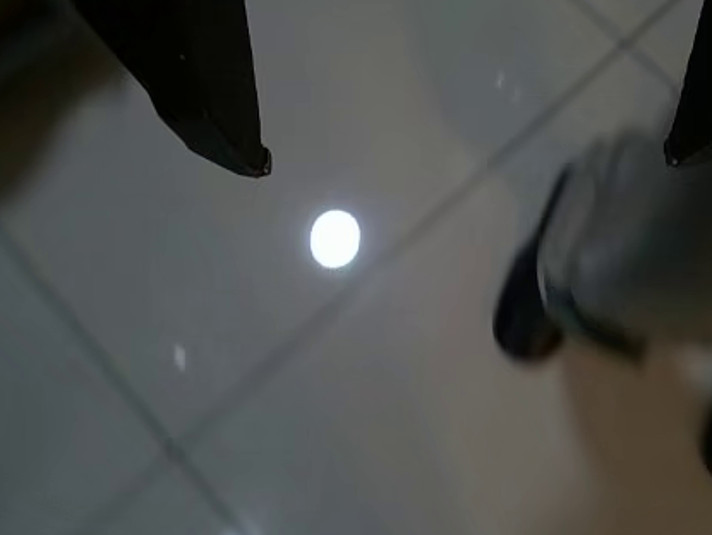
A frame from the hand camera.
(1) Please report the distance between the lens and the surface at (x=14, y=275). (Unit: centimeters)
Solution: 67.7
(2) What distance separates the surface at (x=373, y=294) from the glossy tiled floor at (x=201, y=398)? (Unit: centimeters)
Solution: 17.8
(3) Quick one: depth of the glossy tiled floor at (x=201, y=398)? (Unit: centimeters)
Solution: 61.6
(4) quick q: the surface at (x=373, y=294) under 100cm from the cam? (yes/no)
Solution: yes
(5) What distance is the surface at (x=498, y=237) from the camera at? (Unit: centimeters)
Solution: 61.5
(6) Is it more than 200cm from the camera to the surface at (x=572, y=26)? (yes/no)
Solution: no
